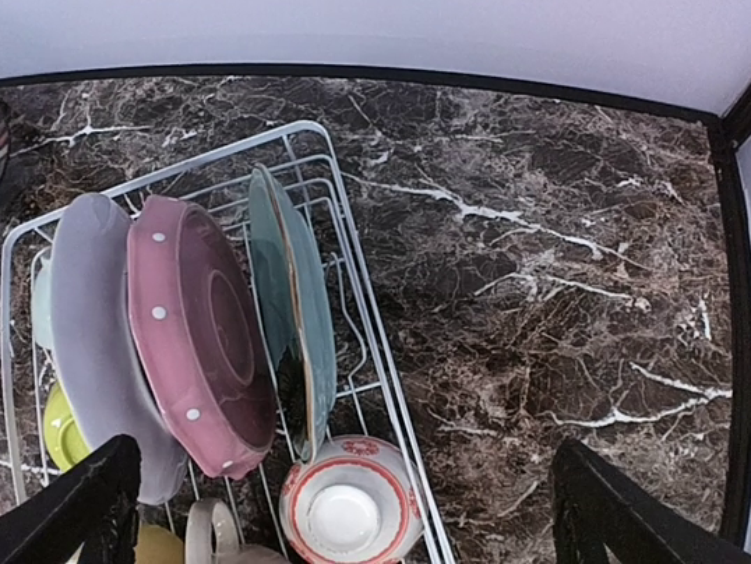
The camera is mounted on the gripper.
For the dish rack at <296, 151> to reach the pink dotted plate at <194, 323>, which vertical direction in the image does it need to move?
down

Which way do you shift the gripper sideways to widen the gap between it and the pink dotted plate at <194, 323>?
right

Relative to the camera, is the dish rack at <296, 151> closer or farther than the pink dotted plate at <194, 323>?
farther

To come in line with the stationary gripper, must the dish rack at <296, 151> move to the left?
no

